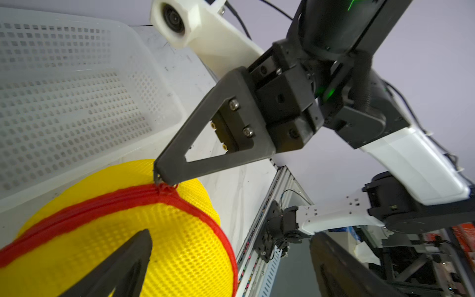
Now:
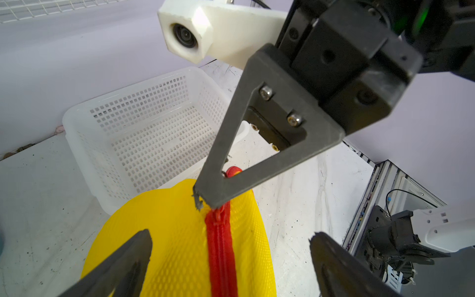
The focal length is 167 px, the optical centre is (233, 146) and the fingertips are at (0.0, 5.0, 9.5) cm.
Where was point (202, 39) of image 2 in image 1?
[191, 33]
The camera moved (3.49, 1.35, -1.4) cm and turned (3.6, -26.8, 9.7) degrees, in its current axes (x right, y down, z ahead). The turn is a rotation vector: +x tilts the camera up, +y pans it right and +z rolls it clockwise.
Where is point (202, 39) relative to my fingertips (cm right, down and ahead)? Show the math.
In image 1: (191, 33)
Lens distortion: small
Corrected for the turn = (191, 33) rotated by (-3.6, 26.8, -9.7) degrees = (254, 52)
Disparity in x = 254 - 202 = 52 px
Pixels from centre = 254 - 233 = 21 px
Depth = (focal length · move right - pixels from centre · move ahead) / disparity = (167 · 3.49 - 21 · (-1.4)) / 52 = (582.83 - (-29.4)) / 52 = 612.23 / 52 = 11.8 cm
Right of the camera ≈ -2.2 cm
Down from the camera ≈ -7.0 cm
Offset = (right, down, depth) - fingertips = (-2.2, -7.0, 11.8) - (0.0, 5.0, 9.5) = (-2.2, -12.0, 2.3) cm
Between the fingers? no
